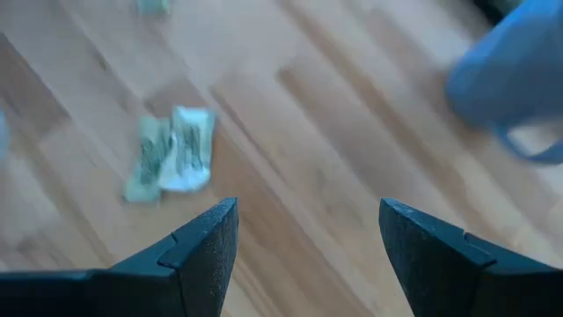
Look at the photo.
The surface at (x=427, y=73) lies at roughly 24.0 centimeters from the camera.
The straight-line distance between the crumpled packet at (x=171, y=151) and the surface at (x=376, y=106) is 16.2 centimeters.
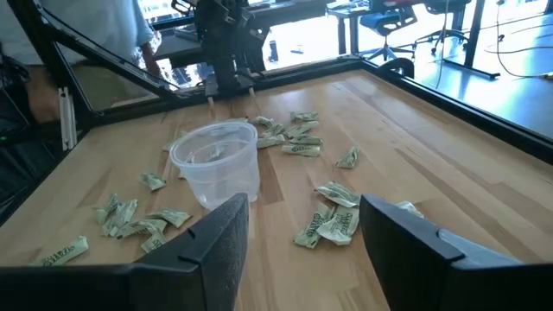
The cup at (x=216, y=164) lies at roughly 29.7 centimeters from the camera.
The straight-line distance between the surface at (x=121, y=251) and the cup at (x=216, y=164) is 15.8 centimeters.
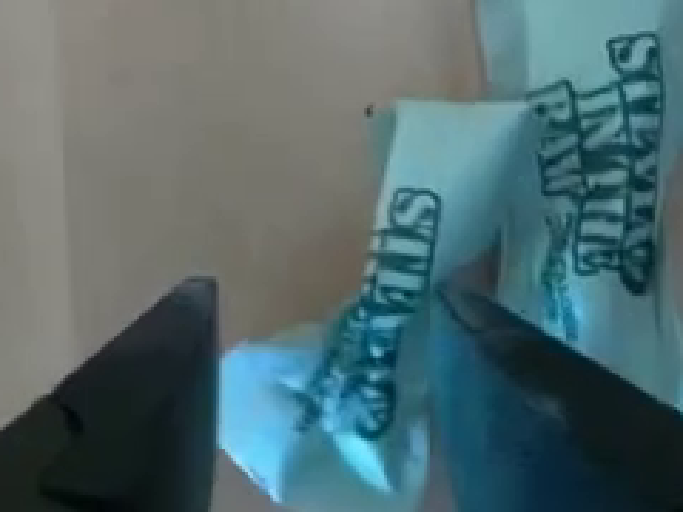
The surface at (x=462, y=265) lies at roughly 11.4 centimeters from the camera.
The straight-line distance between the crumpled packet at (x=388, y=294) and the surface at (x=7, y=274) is 5.1 centimeters.
